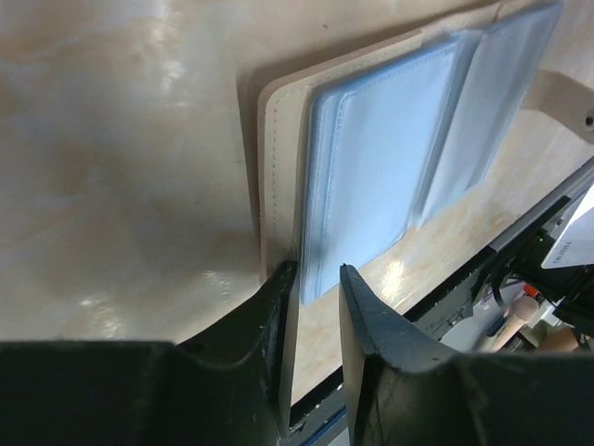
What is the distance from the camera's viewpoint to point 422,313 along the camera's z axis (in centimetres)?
36.1

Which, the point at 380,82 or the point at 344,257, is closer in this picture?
the point at 380,82

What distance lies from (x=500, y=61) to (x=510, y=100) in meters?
0.039

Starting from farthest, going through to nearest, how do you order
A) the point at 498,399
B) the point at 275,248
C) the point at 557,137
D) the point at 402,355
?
the point at 557,137 > the point at 275,248 > the point at 402,355 > the point at 498,399

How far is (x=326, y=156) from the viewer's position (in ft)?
0.391

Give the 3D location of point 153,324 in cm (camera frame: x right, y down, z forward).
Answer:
(-4.4, 3.1, 12.4)

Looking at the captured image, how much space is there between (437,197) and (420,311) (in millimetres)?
184

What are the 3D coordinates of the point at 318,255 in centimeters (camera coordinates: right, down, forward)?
(0.8, 1.2, 15.1)

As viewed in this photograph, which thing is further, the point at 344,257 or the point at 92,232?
the point at 344,257

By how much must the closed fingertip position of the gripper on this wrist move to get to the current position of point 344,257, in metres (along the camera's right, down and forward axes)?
(0.013, -0.005, 0.020)

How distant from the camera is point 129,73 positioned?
0.251ft

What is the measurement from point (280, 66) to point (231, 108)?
16 mm

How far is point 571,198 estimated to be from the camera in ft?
1.712

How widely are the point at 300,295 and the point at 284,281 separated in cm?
3.9

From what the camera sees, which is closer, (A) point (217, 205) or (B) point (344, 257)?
(A) point (217, 205)

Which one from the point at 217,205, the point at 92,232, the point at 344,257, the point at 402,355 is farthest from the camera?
the point at 344,257

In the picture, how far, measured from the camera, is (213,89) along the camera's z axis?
0.296ft

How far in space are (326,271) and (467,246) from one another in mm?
207

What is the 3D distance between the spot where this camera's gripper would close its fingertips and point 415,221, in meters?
0.081

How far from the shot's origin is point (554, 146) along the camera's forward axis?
1.050 feet

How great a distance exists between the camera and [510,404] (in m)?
0.031

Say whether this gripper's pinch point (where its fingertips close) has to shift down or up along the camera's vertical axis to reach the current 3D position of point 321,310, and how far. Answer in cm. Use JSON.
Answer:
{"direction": "down", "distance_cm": 2.5}

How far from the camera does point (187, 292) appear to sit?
12.6 centimetres

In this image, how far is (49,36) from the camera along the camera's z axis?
0.216 feet

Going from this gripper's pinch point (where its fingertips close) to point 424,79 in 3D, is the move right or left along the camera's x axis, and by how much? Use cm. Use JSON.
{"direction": "right", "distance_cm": 3.5}

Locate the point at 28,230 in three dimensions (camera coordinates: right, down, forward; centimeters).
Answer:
(-5.4, 0.2, 8.2)

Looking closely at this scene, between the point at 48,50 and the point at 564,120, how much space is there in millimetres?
215
